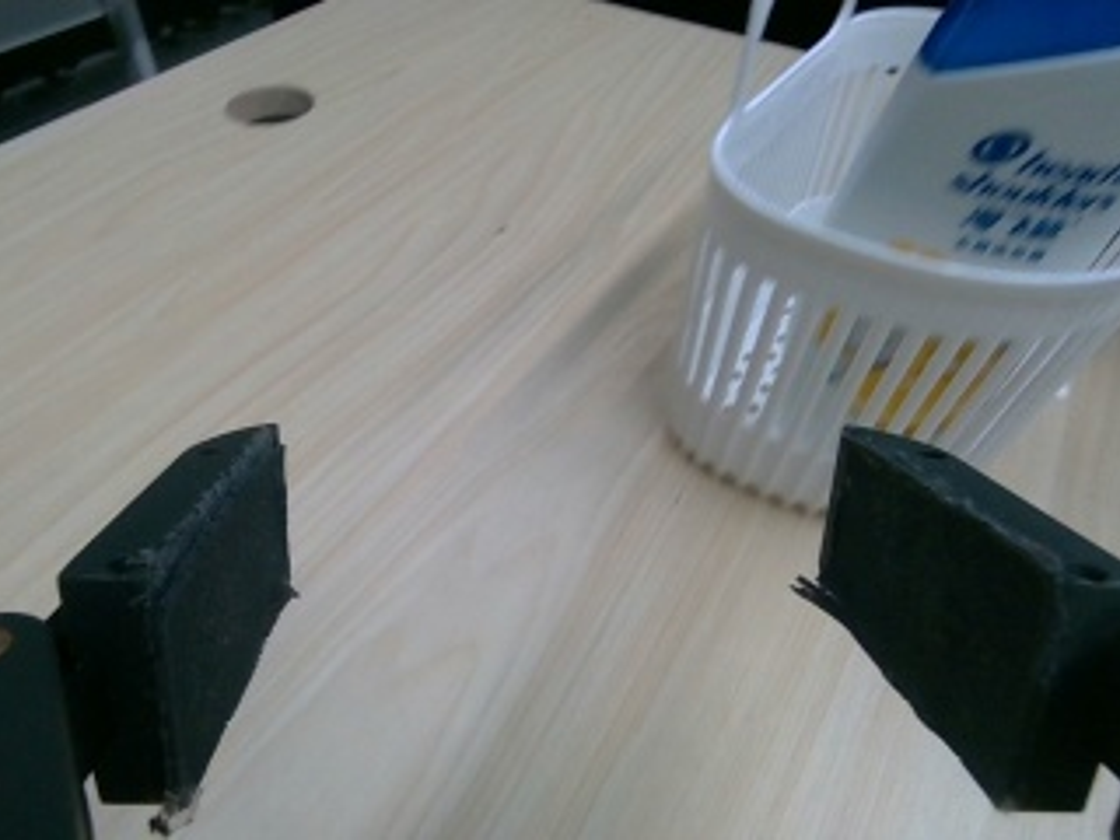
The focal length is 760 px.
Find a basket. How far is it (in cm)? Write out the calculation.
Location: (869, 351)
Edge pixels: (709, 198), (1092, 352)
Apparent span = sqrt((1092 - 709)**2 + (352 - 198)**2) = 413 px
True span ~ 10.3 cm
Depth = focal length * true span / apparent span = 760 * 10.3 / 413 = 19.0 cm
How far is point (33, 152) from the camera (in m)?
0.389
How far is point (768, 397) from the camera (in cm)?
21.5
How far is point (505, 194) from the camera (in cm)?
36.8
